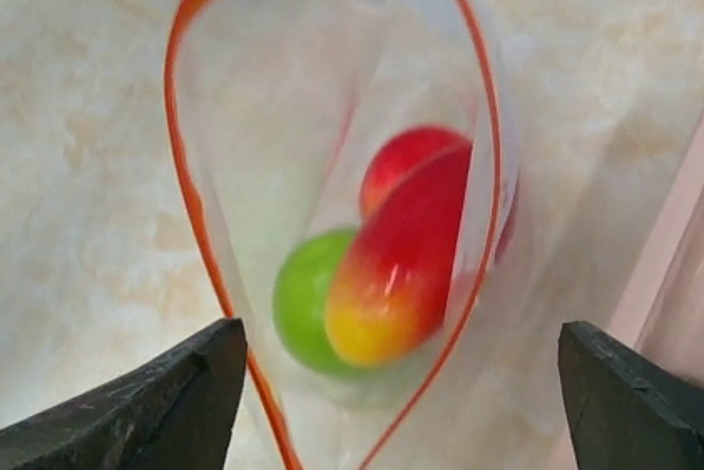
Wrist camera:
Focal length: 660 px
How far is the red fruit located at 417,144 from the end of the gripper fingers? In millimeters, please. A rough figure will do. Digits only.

221

